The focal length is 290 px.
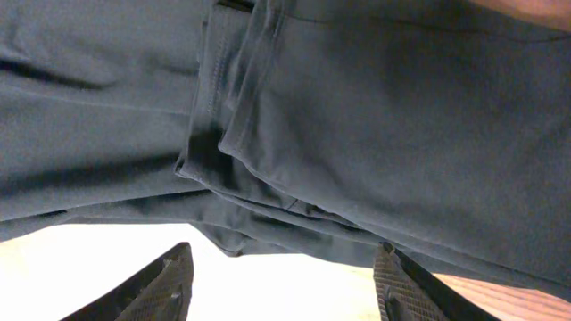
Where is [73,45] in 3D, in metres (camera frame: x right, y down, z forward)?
(-0.118, -0.064, 0.162)

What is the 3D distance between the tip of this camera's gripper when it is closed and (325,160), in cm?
8.5

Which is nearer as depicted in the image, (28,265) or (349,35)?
(349,35)

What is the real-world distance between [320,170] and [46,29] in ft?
0.56

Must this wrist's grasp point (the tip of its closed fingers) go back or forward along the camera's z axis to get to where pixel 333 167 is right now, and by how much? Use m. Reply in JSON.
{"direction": "forward", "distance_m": 0.074}

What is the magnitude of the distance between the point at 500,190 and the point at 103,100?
0.801ft

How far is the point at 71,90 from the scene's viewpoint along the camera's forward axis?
17.0 centimetres

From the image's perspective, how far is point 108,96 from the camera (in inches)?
6.70

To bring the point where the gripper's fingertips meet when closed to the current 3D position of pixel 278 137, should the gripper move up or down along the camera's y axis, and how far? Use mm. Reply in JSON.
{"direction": "up", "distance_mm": 47}

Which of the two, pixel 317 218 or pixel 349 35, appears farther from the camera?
pixel 317 218

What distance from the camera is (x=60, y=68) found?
167mm

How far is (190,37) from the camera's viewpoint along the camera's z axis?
0.530ft

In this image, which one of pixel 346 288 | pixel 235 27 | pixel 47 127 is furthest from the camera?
pixel 346 288

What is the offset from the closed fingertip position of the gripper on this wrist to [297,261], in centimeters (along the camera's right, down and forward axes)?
(1.1, 3.9, 11.5)

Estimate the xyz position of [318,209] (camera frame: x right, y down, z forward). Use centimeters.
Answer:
(2.2, 3.1, 18.0)

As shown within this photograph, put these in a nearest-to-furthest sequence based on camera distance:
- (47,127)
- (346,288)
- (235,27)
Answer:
(235,27)
(47,127)
(346,288)

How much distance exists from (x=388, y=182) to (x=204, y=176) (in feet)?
0.36

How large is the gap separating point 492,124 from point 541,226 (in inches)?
2.69

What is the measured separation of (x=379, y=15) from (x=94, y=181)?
0.639 feet

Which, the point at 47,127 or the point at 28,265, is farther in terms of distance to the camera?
the point at 28,265

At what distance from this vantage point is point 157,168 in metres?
0.18

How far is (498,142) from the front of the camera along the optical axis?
0.17 m

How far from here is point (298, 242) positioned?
194 mm

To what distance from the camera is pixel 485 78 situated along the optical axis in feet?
0.52

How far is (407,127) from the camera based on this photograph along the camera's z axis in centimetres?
16.8

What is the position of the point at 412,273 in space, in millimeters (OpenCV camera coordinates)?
(34, 30, 75)

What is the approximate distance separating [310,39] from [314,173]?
7.4cm
